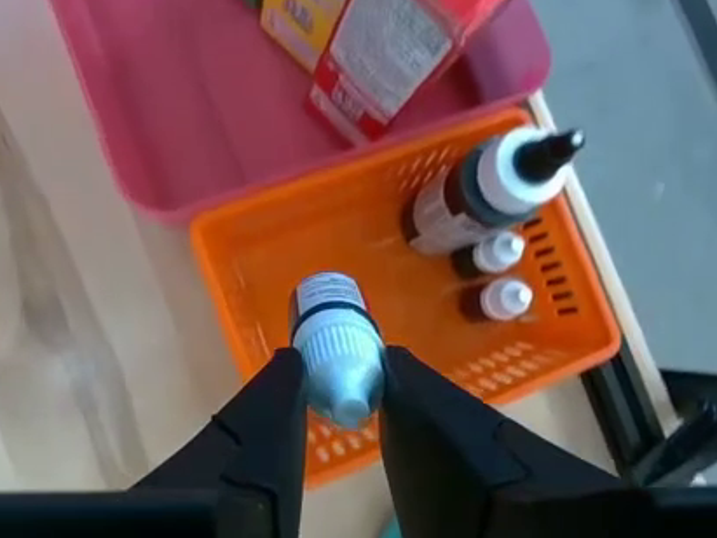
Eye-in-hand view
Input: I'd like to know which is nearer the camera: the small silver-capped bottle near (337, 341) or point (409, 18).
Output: the small silver-capped bottle near (337, 341)
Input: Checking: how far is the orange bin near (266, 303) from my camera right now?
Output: 0.271 m
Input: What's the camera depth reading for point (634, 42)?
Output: 1.397 m
